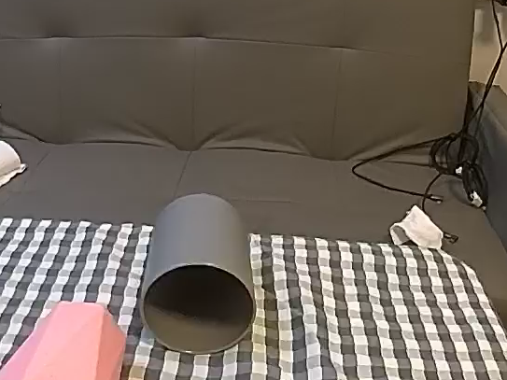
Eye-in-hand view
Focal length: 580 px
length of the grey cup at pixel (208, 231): 11.1 centimeters
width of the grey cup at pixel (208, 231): 6.6 centimeters
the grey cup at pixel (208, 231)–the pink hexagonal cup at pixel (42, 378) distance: 15.4 centimeters
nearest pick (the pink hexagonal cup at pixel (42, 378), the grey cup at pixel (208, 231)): the pink hexagonal cup
